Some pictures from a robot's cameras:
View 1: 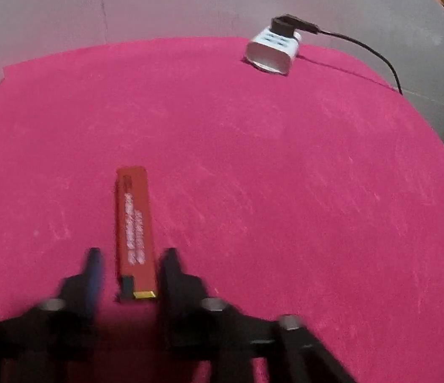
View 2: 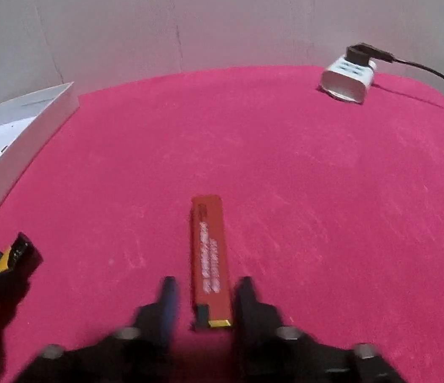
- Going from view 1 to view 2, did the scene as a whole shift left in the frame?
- no
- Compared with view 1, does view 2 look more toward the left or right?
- left
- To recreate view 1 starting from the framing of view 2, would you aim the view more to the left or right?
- right
